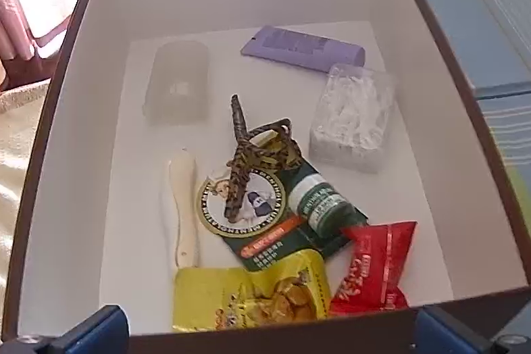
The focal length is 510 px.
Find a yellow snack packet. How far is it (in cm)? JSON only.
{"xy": [291, 291], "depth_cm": 30.6}
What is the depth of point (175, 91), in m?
0.43
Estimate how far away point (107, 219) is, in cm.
36.0
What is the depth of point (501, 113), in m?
0.41
